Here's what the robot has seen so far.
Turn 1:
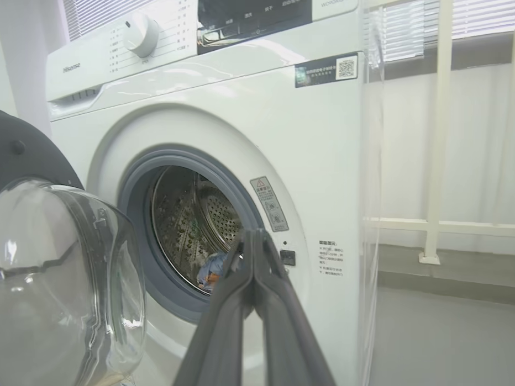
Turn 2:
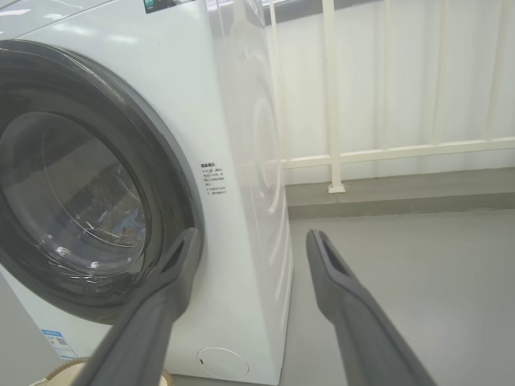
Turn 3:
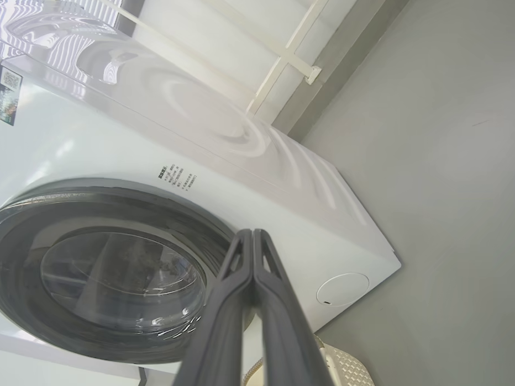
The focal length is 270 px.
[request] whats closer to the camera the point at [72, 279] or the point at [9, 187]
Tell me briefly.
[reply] Going with the point at [9, 187].
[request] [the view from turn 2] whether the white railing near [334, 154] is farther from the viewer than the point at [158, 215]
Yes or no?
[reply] Yes.
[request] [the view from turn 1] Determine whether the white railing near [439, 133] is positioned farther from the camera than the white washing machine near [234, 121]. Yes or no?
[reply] Yes.
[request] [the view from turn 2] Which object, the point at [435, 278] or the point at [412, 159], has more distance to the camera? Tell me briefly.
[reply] the point at [412, 159]
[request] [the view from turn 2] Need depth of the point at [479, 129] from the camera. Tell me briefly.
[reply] 1.179 m.
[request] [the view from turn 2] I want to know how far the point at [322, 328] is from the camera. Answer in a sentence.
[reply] I'd say 0.672 m.
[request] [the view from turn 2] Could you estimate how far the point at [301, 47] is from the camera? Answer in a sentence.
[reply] I'd say 1.173 m.
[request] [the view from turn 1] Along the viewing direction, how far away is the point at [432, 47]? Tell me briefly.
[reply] Somewhere near 1.049 m.
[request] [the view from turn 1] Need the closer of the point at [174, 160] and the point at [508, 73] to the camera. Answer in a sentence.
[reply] The point at [174, 160] sits closer.
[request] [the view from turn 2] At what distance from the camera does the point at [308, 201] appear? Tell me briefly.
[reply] Roughly 1.230 m from the viewpoint.
